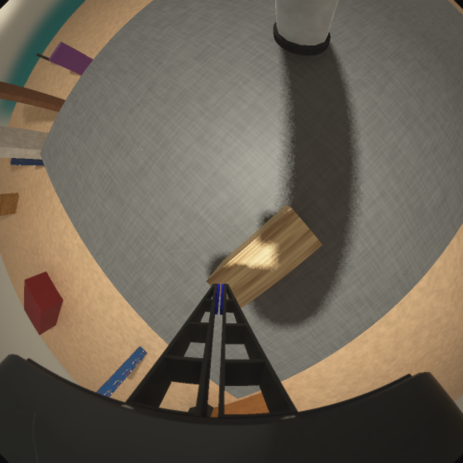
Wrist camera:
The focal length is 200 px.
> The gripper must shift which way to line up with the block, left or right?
right
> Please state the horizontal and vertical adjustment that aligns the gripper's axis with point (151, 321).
14.4cm to the left and 18.4cm down in the tool frame.
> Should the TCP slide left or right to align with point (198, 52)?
Point (198, 52)? left.
